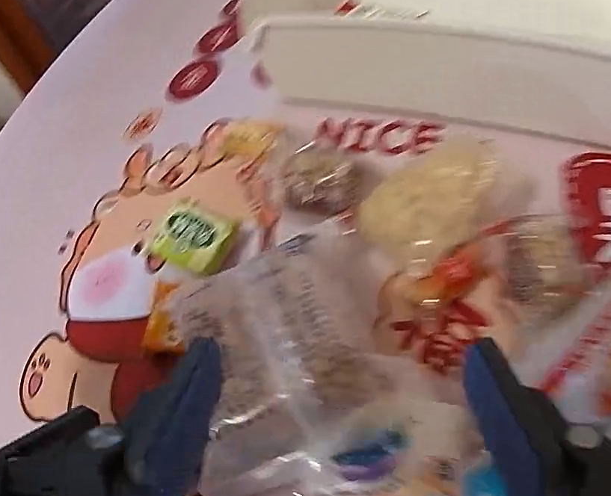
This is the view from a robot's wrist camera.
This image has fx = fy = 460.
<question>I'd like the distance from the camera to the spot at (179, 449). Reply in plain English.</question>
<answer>3.4 in from the camera.</answer>
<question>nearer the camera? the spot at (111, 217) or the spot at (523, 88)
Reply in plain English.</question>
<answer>Closer: the spot at (523, 88)</answer>
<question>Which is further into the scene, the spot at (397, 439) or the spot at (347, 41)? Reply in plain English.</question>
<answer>The spot at (347, 41) is further away.</answer>
